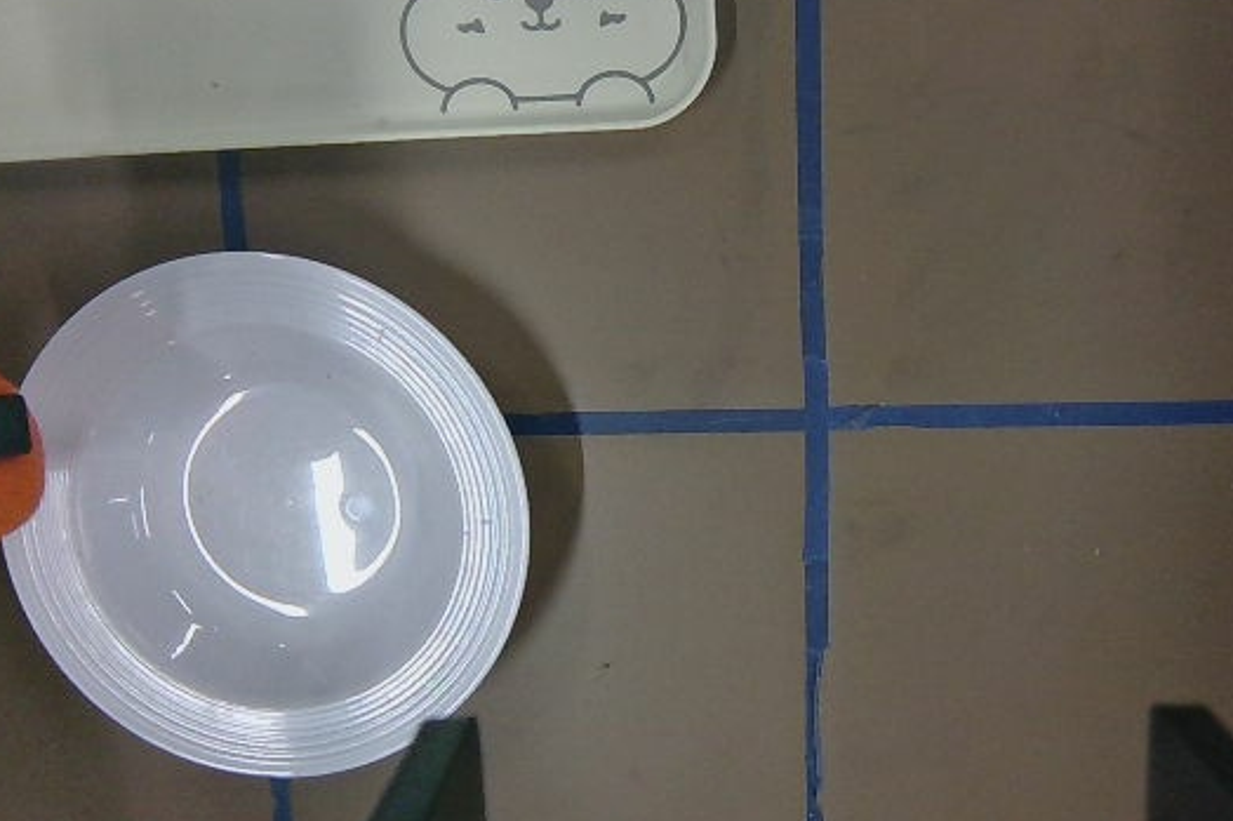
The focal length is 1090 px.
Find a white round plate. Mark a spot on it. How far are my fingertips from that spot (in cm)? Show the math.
Where the fingertips would meet: at (807, 735), depth ≈ 16.0 cm
White round plate: at (269, 563), depth ≈ 47.7 cm
Forward = object depth − fingertip depth = 47.7 − 16.0 = 31.7 cm
Right of the fingertips ≈ -21.1 cm
Down from the fingertips ≈ 3.9 cm
Straight-line distance = √(forward² + right² + down²) = √(31.7² + (-21.1)² + 3.9²) = 38.3 cm
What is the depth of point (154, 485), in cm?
46.7
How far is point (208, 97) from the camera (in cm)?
45.3
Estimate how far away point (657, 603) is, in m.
0.479
